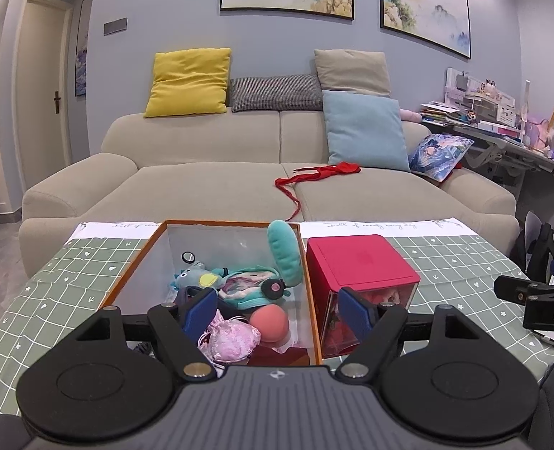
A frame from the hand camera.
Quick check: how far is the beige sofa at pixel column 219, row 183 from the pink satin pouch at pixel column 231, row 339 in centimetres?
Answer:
70.0
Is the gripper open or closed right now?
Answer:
The gripper is open.
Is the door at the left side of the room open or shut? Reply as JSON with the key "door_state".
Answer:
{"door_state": "shut"}
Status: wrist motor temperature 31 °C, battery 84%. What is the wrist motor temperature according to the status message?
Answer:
31 °C
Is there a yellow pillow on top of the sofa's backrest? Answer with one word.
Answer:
Yes
